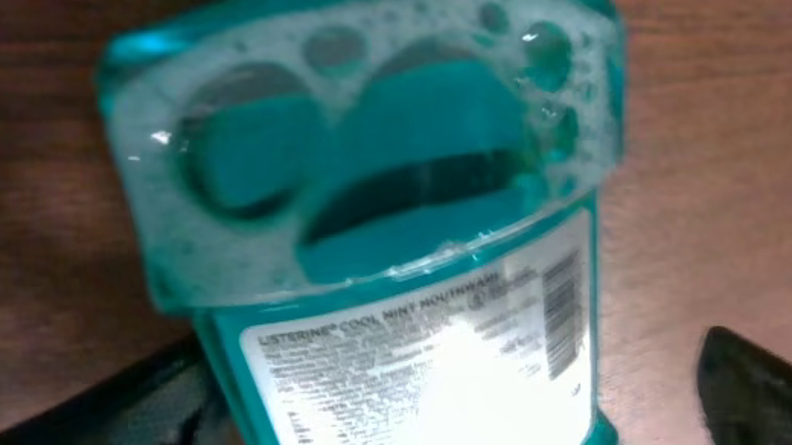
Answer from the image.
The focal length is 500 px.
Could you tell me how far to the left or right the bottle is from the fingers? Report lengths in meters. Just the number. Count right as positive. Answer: -0.01
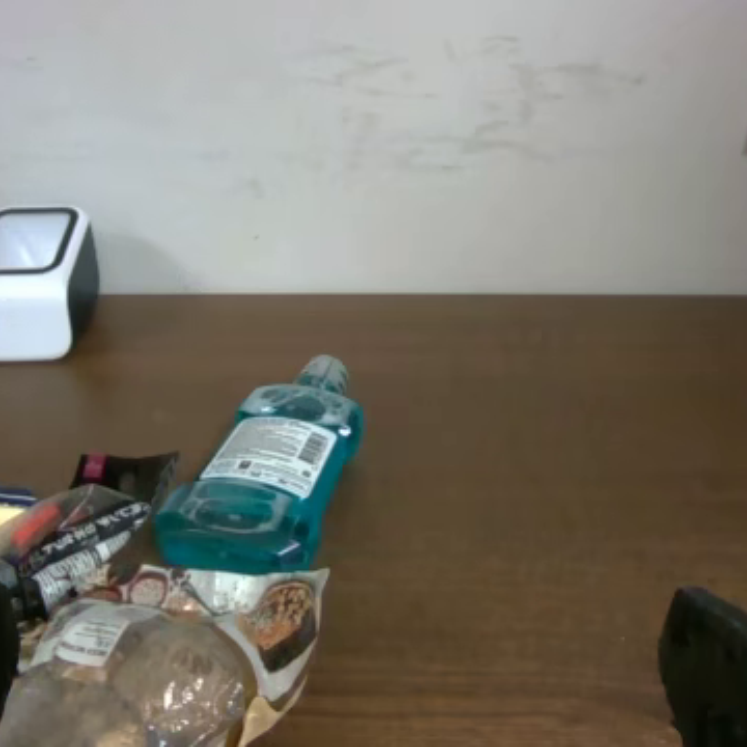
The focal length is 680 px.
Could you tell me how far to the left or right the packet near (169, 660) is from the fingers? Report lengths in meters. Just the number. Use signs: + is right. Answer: -0.06
